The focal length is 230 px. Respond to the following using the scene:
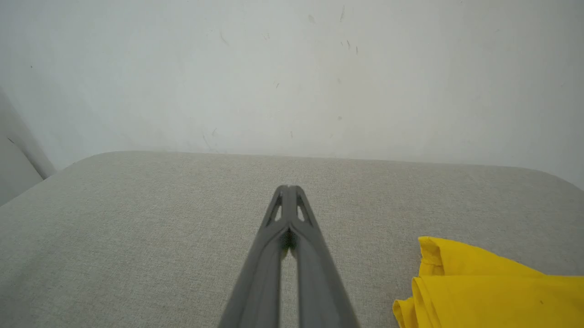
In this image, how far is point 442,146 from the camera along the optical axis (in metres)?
0.576

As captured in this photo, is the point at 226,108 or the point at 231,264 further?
the point at 226,108

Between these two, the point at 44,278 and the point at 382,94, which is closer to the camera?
the point at 44,278

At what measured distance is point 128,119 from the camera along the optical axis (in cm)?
70.9

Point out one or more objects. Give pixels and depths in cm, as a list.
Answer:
- yellow garment (484, 287): 17.2 cm

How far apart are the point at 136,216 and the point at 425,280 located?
0.363m

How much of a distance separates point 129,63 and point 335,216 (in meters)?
0.665

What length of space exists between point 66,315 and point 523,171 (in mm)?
724

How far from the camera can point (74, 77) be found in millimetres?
650

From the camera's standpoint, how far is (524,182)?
37.7 centimetres

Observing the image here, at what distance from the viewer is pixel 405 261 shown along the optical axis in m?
0.241

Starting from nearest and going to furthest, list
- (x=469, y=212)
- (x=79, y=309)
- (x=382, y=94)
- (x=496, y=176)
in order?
(x=79, y=309)
(x=469, y=212)
(x=496, y=176)
(x=382, y=94)

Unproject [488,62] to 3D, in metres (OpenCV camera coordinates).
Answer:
(0.415, -0.212, 0.453)

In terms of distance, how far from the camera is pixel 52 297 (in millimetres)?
225

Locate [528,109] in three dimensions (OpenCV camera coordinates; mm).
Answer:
(547, -124, 491)

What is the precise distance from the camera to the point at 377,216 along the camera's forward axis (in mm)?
300

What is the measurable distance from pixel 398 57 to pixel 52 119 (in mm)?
1122

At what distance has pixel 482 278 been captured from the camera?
17.8 centimetres
